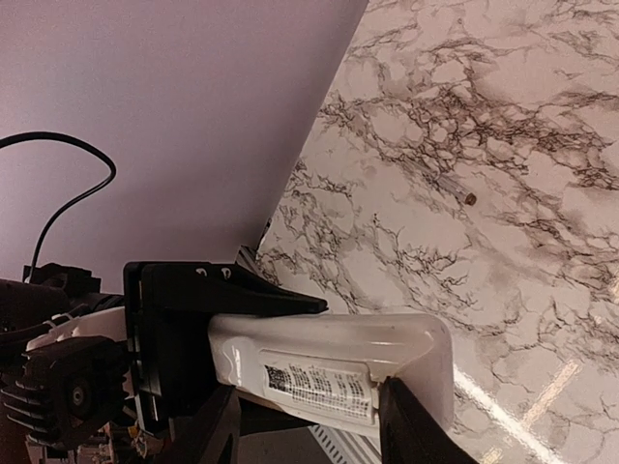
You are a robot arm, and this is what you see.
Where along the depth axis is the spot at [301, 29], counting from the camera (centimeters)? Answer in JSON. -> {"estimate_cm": 59.1}
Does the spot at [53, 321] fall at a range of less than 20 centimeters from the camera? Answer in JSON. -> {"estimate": true}
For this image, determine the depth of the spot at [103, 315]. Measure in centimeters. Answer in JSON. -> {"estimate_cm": 14.6}
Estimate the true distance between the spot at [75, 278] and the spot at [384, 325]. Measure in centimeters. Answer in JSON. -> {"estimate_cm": 25.3}
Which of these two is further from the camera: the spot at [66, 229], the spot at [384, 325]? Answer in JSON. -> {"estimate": "spot at [66, 229]"}
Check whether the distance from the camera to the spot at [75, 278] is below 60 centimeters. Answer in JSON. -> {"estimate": true}
